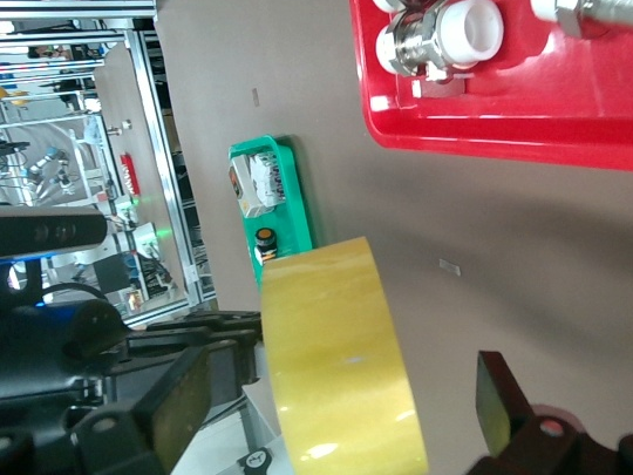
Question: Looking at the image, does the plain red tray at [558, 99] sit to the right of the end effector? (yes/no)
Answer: Yes.

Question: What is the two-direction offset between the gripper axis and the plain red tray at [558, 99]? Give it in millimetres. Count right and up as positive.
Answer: 130, 107

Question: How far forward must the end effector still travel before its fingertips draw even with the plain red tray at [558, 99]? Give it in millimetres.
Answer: 144

